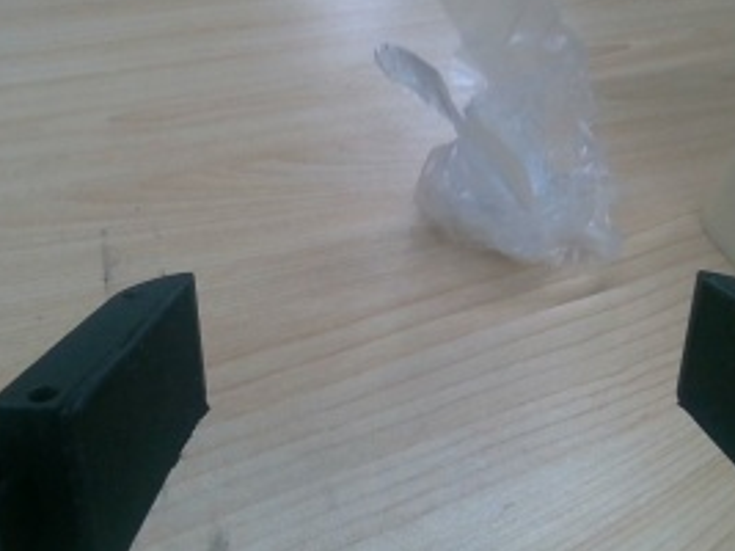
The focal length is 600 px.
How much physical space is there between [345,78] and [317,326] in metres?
0.17

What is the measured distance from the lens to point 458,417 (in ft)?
0.67

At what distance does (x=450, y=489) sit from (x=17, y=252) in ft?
0.62

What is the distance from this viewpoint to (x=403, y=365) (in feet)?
0.71

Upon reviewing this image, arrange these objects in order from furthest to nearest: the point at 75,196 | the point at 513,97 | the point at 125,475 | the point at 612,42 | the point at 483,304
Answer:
the point at 612,42, the point at 75,196, the point at 483,304, the point at 513,97, the point at 125,475

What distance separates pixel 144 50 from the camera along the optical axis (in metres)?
0.34

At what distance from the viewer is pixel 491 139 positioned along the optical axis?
0.711ft

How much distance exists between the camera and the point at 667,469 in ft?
0.65

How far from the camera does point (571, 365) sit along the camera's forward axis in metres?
0.22

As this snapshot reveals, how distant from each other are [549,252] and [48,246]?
20.0 cm

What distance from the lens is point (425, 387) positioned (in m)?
0.21

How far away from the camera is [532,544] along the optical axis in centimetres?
17.9

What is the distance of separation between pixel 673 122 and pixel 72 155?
1.043 feet

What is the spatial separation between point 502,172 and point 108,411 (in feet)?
0.58

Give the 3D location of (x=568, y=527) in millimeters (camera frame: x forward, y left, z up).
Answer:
(182, -62, -77)

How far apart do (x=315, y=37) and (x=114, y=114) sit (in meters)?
0.13

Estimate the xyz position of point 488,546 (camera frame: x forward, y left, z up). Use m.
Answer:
(0.178, -0.036, -0.081)

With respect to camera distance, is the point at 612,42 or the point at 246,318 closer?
the point at 246,318

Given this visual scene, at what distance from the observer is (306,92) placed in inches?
12.93

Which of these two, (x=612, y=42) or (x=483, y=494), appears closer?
(x=483, y=494)

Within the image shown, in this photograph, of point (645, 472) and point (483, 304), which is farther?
point (483, 304)

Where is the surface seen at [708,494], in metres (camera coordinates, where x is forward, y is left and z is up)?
(0.192, -0.112, -0.072)

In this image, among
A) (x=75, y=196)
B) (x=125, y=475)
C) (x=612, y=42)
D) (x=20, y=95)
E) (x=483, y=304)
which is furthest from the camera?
(x=612, y=42)
